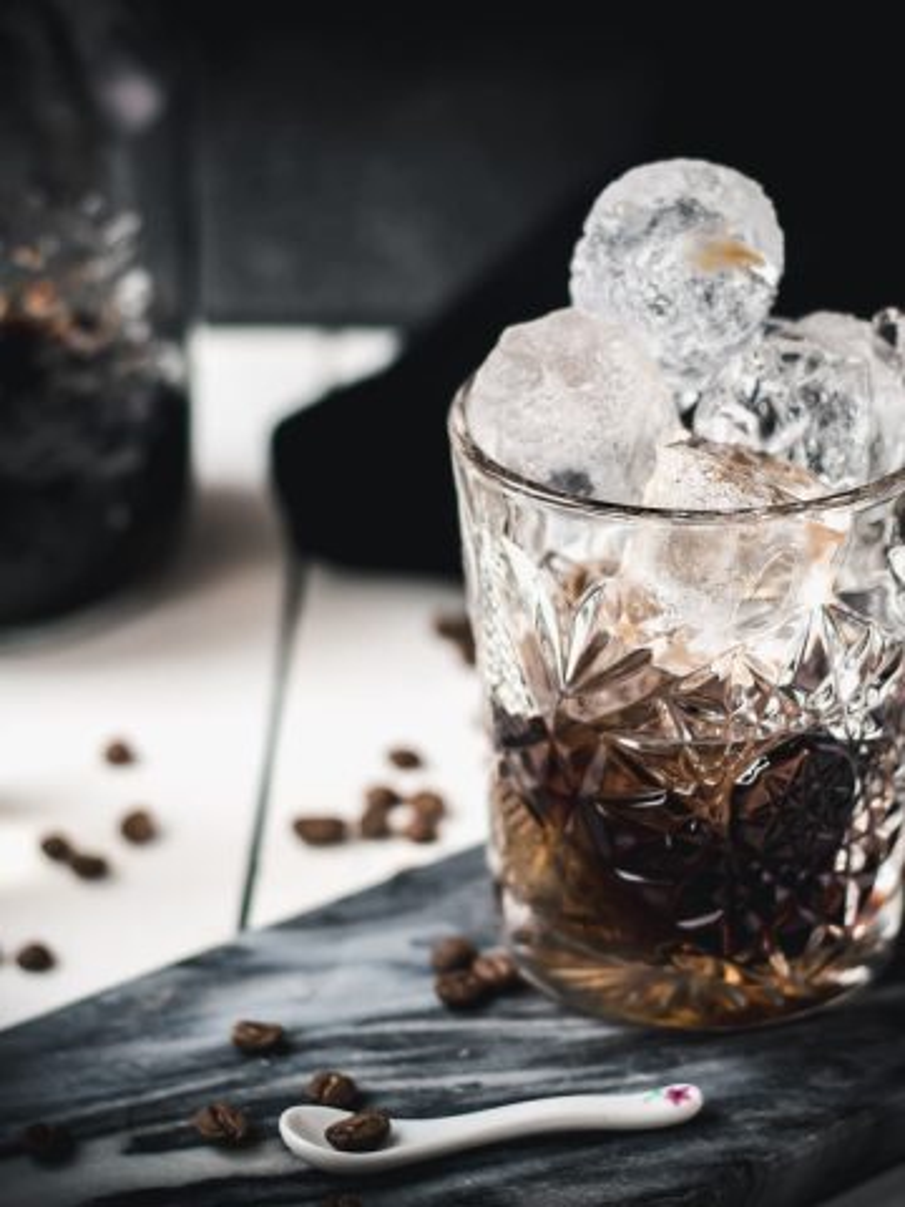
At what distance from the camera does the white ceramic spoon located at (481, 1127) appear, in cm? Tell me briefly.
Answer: The white ceramic spoon located at (481, 1127) sits about 74.0 centimeters away.
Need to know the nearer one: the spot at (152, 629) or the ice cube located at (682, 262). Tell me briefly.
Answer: The ice cube located at (682, 262) is nearer.
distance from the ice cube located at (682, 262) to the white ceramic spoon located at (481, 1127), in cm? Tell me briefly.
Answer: Roughly 18.9 centimeters in a straight line.
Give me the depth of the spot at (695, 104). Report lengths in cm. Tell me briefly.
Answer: It's about 102.5 centimeters away.
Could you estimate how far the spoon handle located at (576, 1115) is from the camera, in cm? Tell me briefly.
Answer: 74.1 centimeters.
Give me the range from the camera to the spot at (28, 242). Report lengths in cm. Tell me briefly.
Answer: The depth is 92.4 centimeters.
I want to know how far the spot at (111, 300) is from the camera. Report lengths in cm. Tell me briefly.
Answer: Roughly 94.4 centimeters.
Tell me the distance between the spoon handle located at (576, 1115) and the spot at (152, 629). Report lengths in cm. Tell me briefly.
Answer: It comes to 28.1 centimeters.
